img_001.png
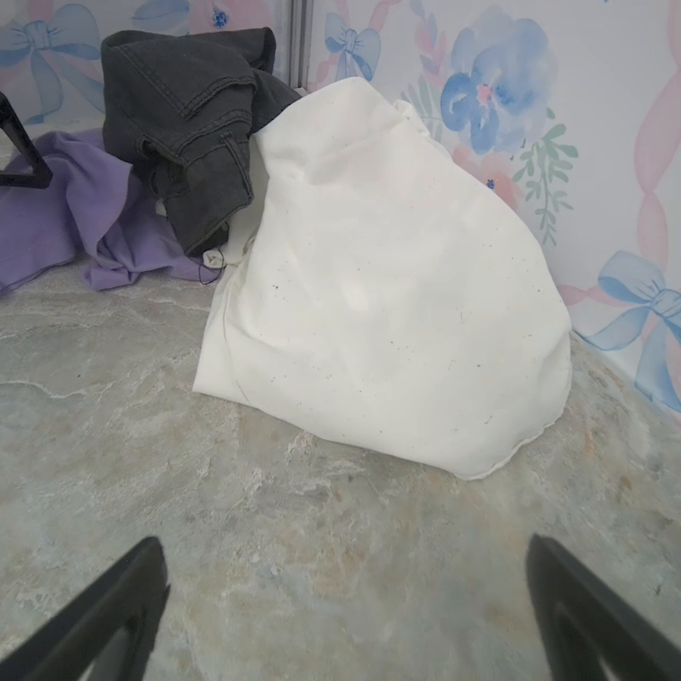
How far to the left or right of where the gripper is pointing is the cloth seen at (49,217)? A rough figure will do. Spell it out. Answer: Left: twenty-eight centimetres
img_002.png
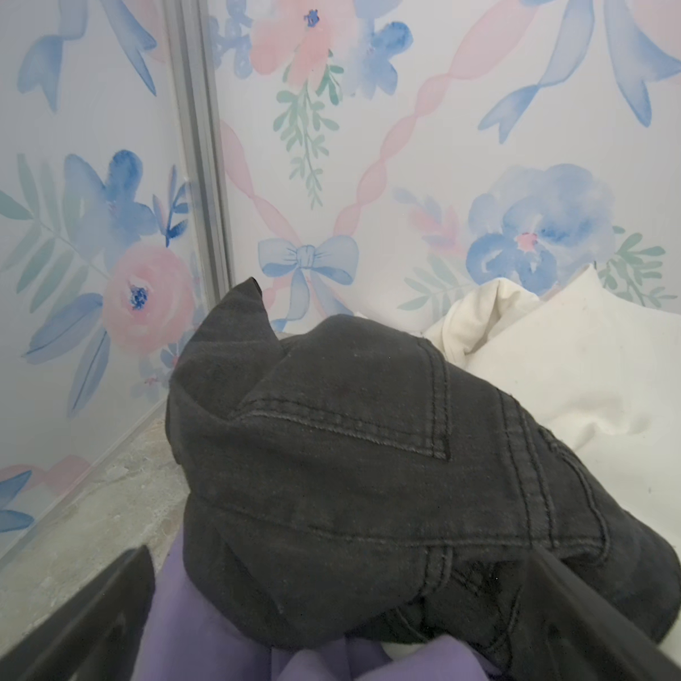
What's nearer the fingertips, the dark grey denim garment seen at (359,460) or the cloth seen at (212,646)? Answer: The dark grey denim garment
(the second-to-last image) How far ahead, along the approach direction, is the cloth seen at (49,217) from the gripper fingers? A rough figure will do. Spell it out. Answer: Thirty-one centimetres
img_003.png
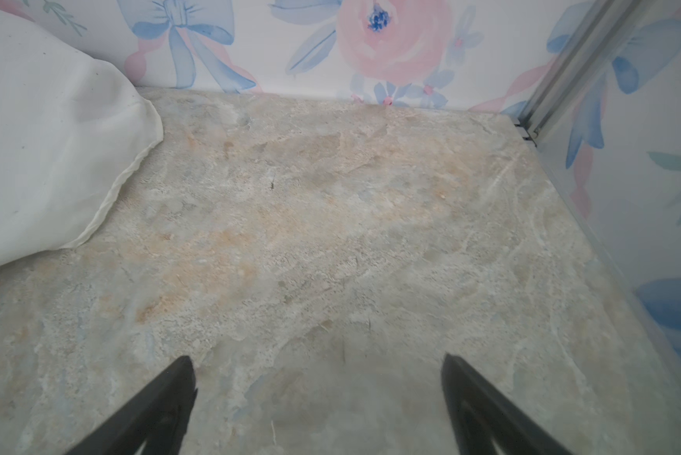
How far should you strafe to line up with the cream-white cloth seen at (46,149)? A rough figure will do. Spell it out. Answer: Left: twenty-three centimetres
